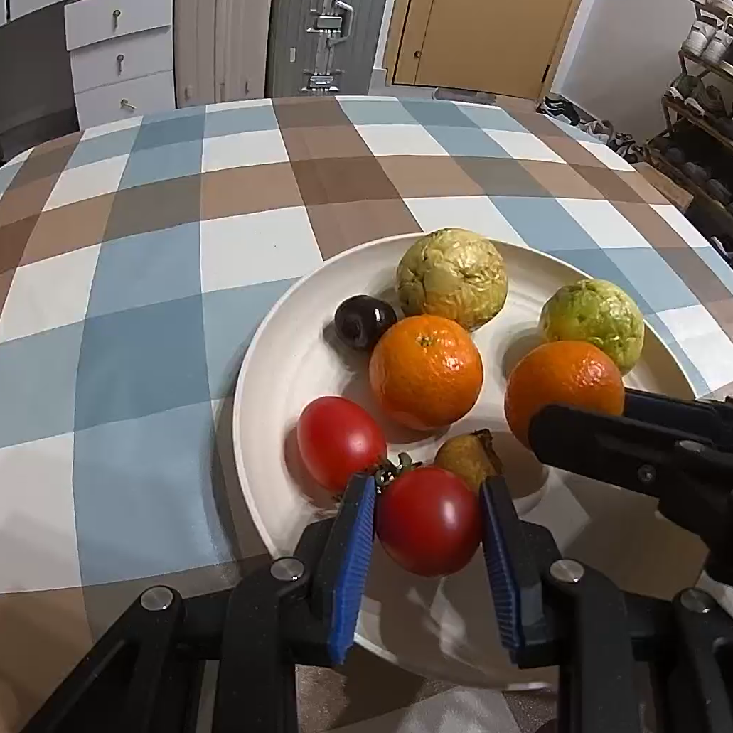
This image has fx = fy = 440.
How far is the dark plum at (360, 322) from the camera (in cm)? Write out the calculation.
Physical size: about 2.4 cm
Endpoints: (343, 342), (380, 299)
Size in pixels = sqrt((380 - 343)^2 + (342 - 299)^2) = 57 px
Distance = focal length * physical size / size in pixels = 440 * 2.4 / 57 = 18.5 cm
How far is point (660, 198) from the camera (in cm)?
41.5
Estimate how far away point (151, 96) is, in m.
1.001
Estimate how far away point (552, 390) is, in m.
0.141
